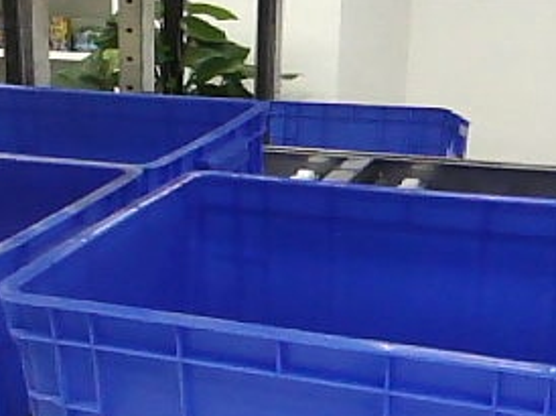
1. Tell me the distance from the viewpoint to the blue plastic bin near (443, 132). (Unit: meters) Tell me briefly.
The range from the camera to the blue plastic bin near (443, 132) is 2.156 m.
